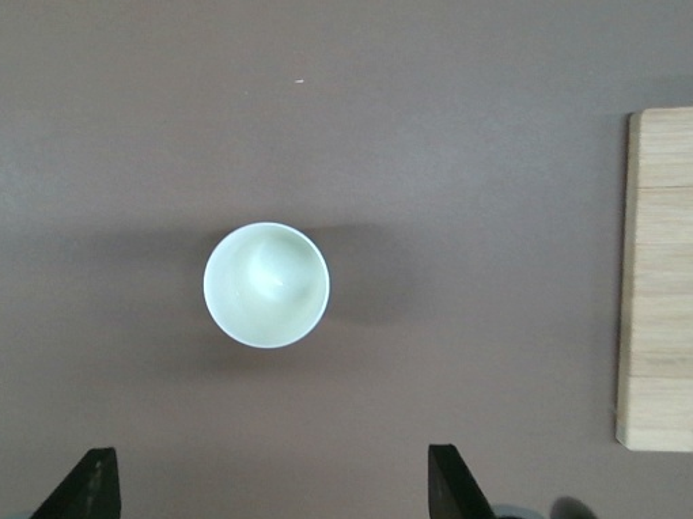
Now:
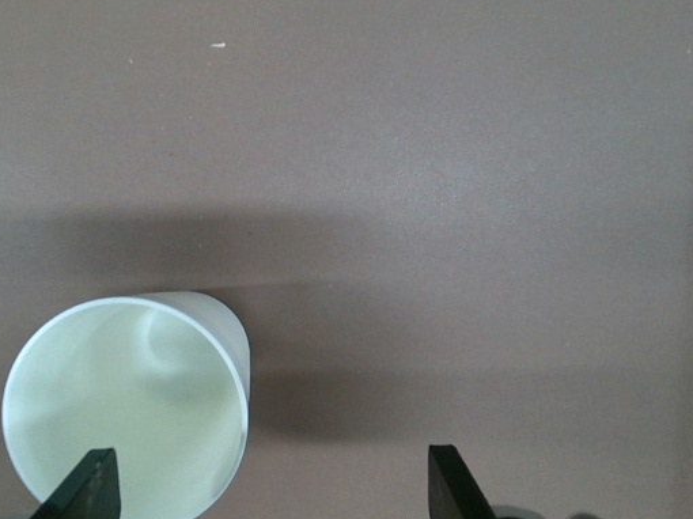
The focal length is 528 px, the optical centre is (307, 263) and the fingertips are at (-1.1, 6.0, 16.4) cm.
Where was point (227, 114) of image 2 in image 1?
[305, 123]
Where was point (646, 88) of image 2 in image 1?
[564, 95]
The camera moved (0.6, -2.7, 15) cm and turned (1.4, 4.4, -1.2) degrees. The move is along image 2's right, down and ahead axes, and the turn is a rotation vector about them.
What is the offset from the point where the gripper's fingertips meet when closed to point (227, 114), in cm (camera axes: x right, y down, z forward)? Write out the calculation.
In image 1: (305, 123)
Lens distortion: small
Corrected for the turn = (305, 123) rotated by (-1.4, -4.4, 1.2) degrees = (267, 136)
Shift in x = 267 - 227 = 40 px
Pixels from centre = 267 - 307 = -40 px
Depth = (focal length × move right - pixels from centre × move ahead) / shift = (528 × 0.6 - (-40) × 15) / 40 = (316.8 - (-600)) / 40 = 916.8 / 40 = 22.9 cm
Right of the camera = (x - centre x) × depth / focal length = (227 - 307) × 22.9 / 528 = -3.5 cm
Down from the camera = (y - centre y) × depth / focal length = (114 - 263) × 22.9 / 528 = -6.5 cm
Offset = (right, down, depth) - fingertips = (-3.5, -6.5, 22.9) - (-1.1, 6.0, 16.4) = (-2.4, -12.5, 6.5) cm
Would the fingertips close on that exact spot? no
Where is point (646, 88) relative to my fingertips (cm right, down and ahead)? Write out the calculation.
In image 1: (564, 95)
Lens distortion: small
Corrected for the turn = (564, 95) rotated by (-1.4, -4.4, 1.2) degrees = (517, 119)
Shift in x = 517 - 646 = -129 px
Pixels from centre = 517 - 307 = 210 px
Depth = (focal length × move right - pixels from centre × move ahead) / shift = (528 × 0.6 - 210 × 15) / (-129) = (316.8 - 3150) / (-129) = -2833.2 / (-129) = 22.0 cm
Right of the camera = (x - centre x) × depth / focal length = (646 - 307) × 22.0 / 528 = 14.1 cm
Down from the camera = (y - centre y) × depth / focal length = (88 - 263) × 22.0 / 528 = -7.3 cm
Offset = (right, down, depth) - fingertips = (14.1, -7.3, 22.0) - (-1.1, 6.0, 16.4) = (15.2, -13.3, 5.6) cm
Would the fingertips close on that exact spot? no
